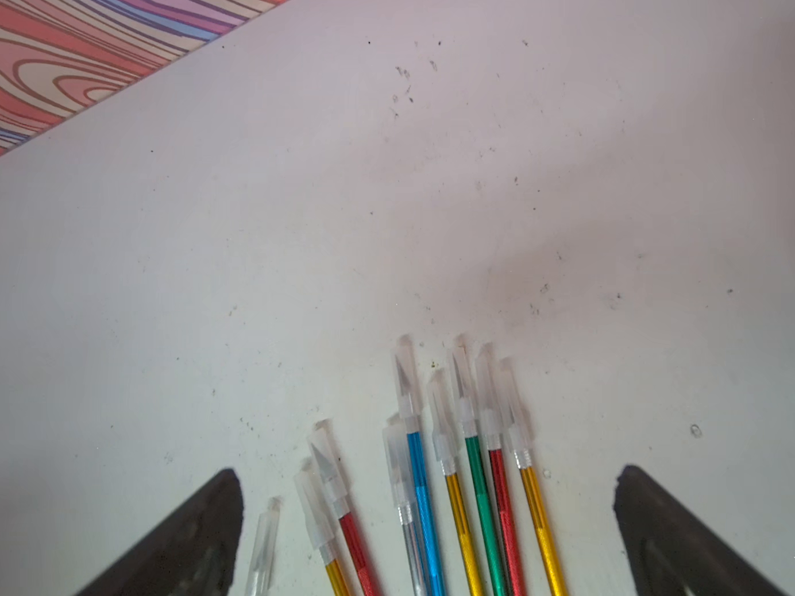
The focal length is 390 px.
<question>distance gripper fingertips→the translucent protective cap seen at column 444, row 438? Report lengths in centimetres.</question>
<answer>Approximately 13.7 cm</answer>
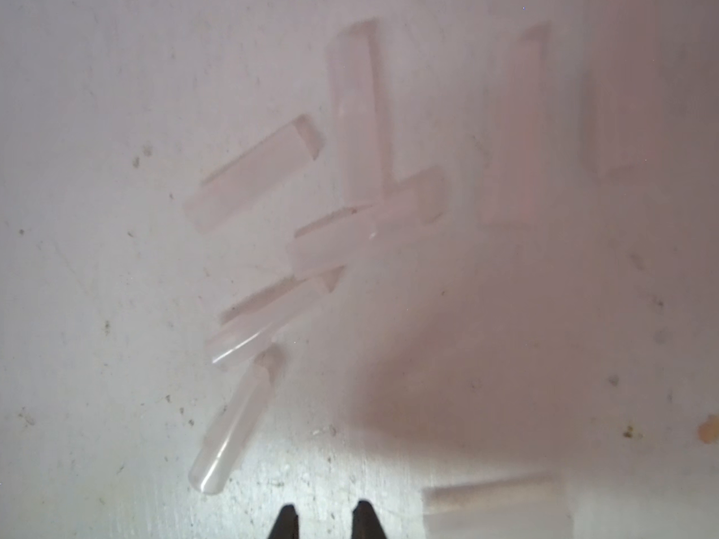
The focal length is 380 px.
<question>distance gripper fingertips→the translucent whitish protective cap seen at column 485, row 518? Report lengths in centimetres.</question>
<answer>Approximately 5.5 cm</answer>
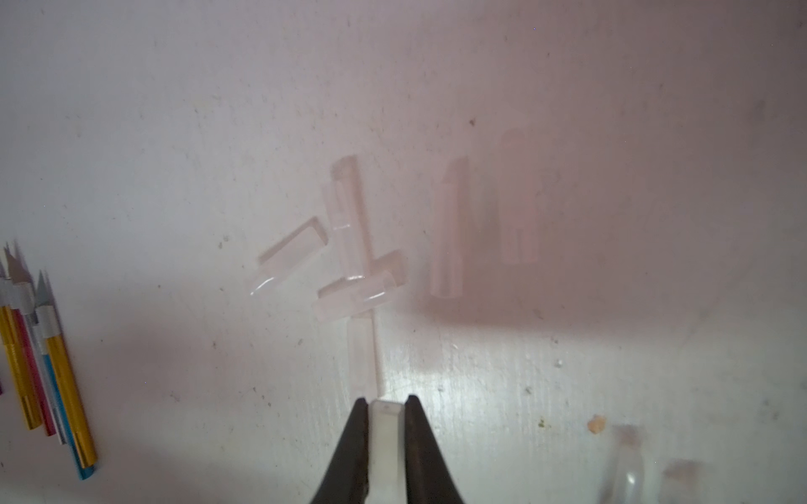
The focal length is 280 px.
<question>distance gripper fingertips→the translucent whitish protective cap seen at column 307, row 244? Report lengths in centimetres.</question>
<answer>Approximately 7.9 cm</answer>
